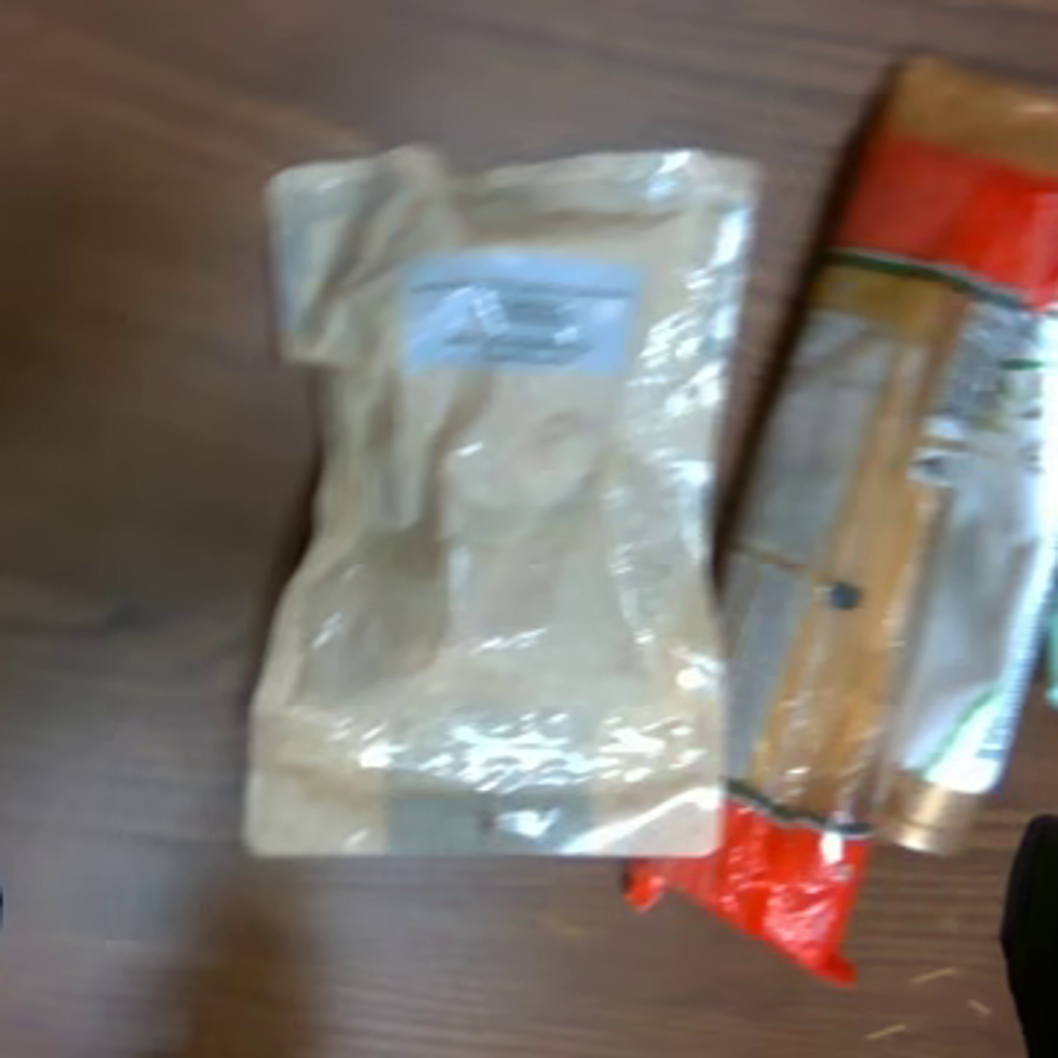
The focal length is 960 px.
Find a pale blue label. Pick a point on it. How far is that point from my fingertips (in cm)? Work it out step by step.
Where the fingertips would meet: pixel (476, 869), depth ≈ 9.5 cm
Pale blue label: pixel (512, 310), depth ≈ 27.9 cm
Forward = object depth - fingertip depth = 27.9 - 9.5 = 18.4 cm
Right of the fingertips ≈ 0.9 cm
Down from the fingertips ≈ -9.8 cm
Total distance = sqrt(forward^2 + right^2 + down^2) = sqrt(18.4^2 + 0.9^2 + (-9.8)^2) = 20.9 cm
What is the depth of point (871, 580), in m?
0.303
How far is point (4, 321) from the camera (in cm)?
28.4
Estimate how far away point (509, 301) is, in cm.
27.8
